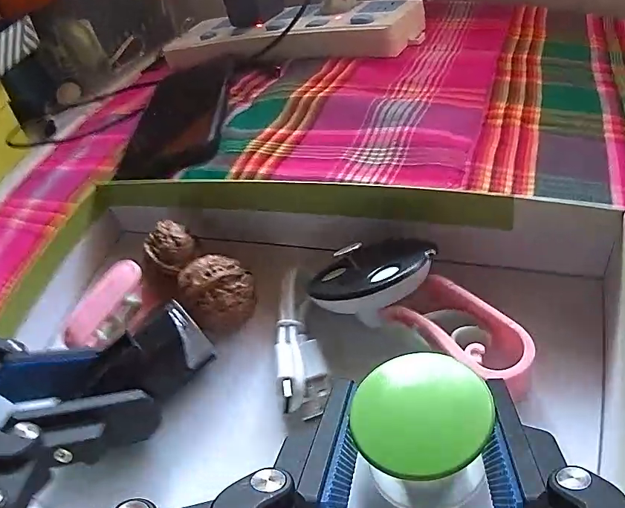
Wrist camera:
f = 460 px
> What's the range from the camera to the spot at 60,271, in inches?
8.1 inches
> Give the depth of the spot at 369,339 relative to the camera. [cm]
15.3 centimeters
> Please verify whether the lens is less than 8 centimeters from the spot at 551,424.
No
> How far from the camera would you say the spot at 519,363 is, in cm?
11.3 centimeters
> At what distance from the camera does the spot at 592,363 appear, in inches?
4.8 inches
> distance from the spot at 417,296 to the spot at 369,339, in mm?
24 millimeters
